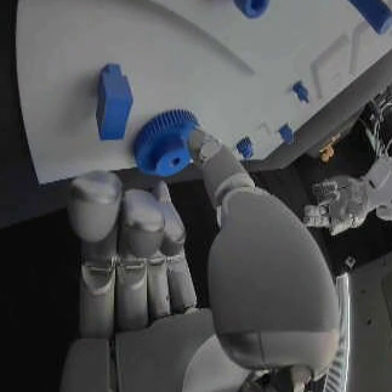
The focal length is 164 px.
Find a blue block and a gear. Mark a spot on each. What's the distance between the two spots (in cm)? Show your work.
Blue block: pixel (114, 99), depth ≈ 5.6 cm
Gear: pixel (166, 143), depth ≈ 11.7 cm
Difference in the image plane ≈ 1.2 cm
Depth difference = 11.7 - 5.6 = 6.1 cm
Straight-line distance = √(difference in the image plane² + depth difference²) = √(1.2² + 6.1²) = 6.2 cm
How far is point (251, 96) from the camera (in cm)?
13.9
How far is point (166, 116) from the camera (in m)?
0.111
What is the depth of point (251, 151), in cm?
21.5
